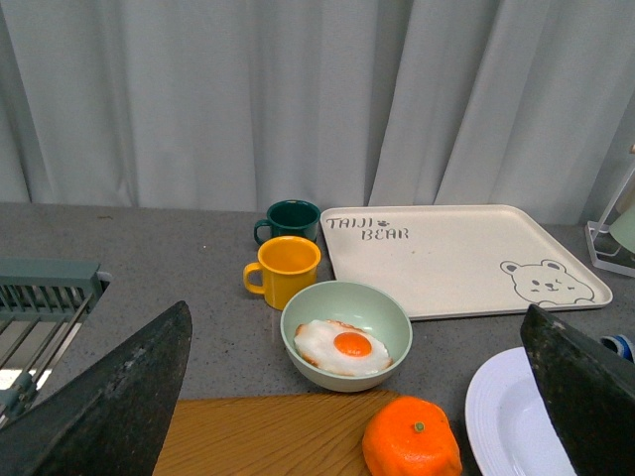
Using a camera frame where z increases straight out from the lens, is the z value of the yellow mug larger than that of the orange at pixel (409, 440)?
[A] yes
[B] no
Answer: [A] yes
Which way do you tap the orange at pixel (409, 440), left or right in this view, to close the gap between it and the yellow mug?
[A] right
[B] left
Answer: [B] left
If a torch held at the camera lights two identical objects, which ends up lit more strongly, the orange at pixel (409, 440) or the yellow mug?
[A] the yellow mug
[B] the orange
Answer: [B] the orange
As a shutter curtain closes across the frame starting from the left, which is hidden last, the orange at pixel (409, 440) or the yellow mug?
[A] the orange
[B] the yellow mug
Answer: [A] the orange
